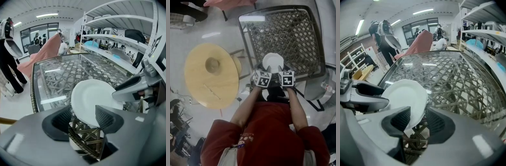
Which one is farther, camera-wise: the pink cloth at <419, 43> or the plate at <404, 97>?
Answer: the pink cloth
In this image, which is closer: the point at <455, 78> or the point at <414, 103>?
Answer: the point at <414, 103>
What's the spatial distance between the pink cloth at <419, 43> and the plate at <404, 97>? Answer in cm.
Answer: 73.0 cm
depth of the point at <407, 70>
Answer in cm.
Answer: 25.0 cm
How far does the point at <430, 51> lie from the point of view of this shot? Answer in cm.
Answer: 41.7 cm
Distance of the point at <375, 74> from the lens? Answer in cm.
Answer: 183.1 cm
